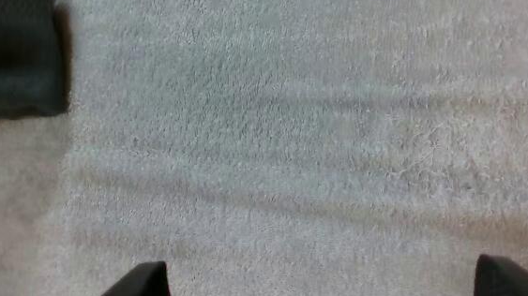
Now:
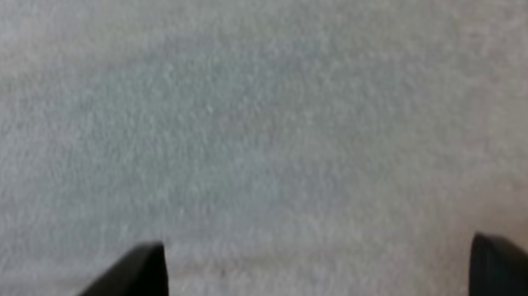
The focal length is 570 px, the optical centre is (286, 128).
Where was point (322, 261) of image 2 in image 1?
out of view
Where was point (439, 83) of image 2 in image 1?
out of view
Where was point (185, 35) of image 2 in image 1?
out of view
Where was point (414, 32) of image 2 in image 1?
out of view
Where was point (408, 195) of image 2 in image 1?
out of view
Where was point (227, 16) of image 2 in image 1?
out of view
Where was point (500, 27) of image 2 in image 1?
out of view
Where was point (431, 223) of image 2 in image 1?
out of view
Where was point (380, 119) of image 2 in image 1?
out of view
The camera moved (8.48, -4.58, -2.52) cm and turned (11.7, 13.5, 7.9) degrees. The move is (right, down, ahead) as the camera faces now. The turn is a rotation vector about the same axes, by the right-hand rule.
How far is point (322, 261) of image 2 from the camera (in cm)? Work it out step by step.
In image 1: out of view, so can't triangulate
Depth ≈ 36.9 cm
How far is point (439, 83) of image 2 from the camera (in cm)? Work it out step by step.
In image 1: out of view, so can't triangulate
Depth ≈ 38.6 cm
